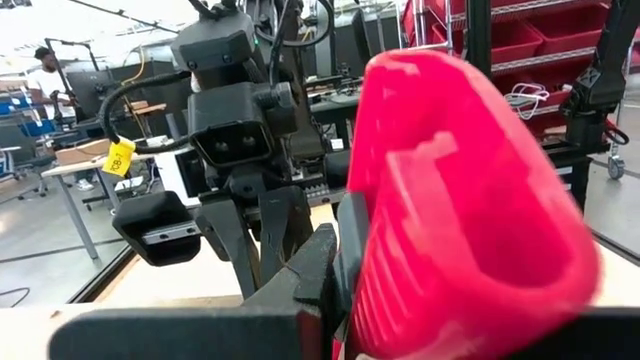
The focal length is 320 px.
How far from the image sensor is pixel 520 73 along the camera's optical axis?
6.959ft

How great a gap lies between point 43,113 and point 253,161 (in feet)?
15.98

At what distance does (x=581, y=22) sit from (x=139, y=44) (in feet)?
13.73

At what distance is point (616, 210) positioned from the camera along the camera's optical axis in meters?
1.98

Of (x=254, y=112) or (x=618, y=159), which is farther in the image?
(x=618, y=159)

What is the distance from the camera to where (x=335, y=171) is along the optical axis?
245 millimetres

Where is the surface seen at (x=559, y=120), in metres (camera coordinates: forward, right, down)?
(2.212, 1.632, -0.433)

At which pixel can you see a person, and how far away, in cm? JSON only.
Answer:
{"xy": [45, 80], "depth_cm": 363.0}

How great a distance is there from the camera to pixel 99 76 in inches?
137.13

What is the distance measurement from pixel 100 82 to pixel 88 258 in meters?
2.00

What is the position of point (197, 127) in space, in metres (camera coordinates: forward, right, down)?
(0.205, -0.080, -0.035)

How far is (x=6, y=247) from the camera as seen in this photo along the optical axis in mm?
2970

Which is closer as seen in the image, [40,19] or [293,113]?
[293,113]

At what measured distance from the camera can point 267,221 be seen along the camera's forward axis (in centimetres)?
21.4

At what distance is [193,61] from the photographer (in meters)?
0.24

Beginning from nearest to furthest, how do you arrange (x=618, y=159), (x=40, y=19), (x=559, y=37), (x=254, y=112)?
1. (x=254, y=112)
2. (x=559, y=37)
3. (x=618, y=159)
4. (x=40, y=19)

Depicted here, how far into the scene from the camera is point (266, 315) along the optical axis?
0.03m

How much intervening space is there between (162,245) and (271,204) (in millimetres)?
95
